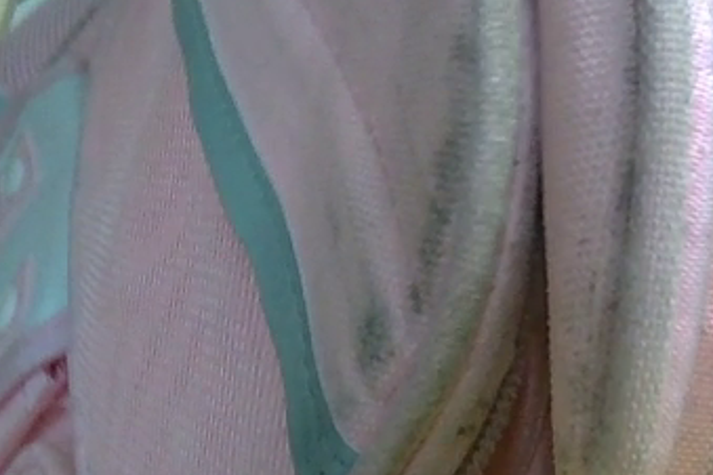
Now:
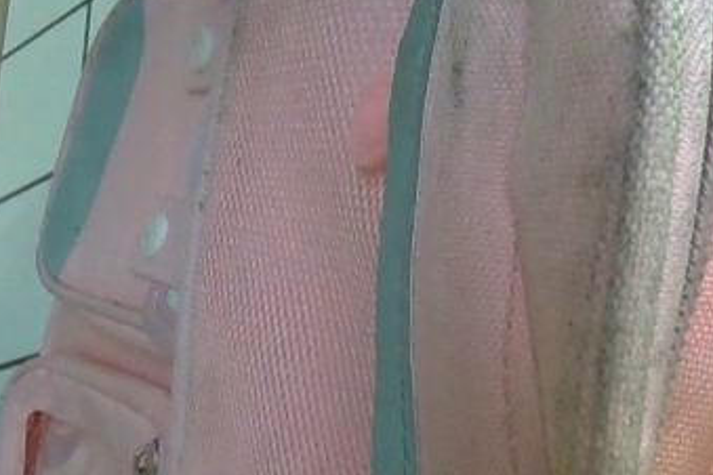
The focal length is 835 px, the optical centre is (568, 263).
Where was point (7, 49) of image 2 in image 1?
out of view
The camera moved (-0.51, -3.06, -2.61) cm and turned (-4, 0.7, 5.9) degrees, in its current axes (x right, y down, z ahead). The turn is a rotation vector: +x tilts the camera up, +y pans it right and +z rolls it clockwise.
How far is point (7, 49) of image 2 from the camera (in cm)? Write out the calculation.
Same point in image 1: out of view, so can't triangulate
Estimated depth ≈ 50.8 cm
